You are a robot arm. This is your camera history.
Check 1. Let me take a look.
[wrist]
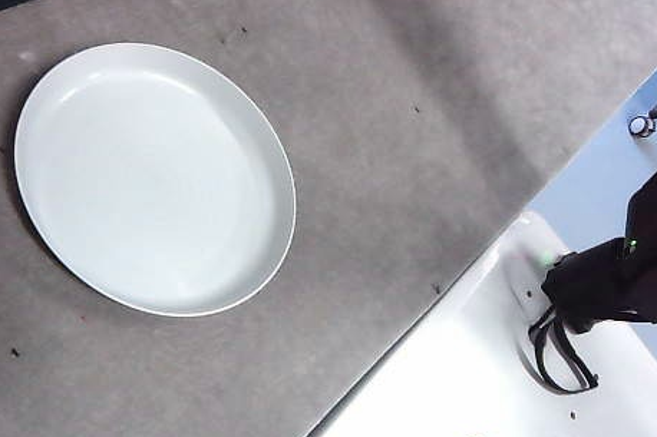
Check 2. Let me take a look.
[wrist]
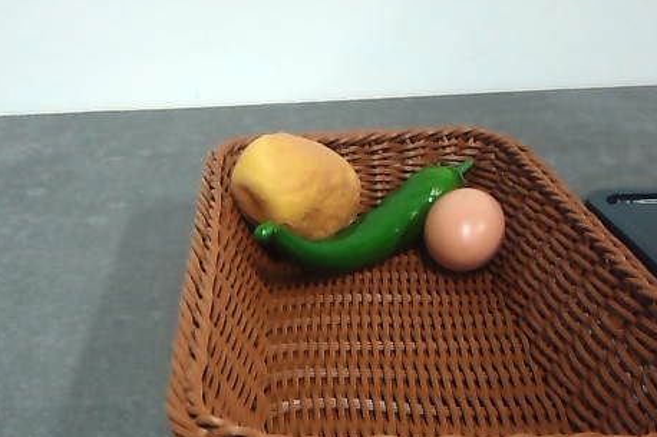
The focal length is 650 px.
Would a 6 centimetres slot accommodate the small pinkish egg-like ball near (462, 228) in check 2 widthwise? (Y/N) Y
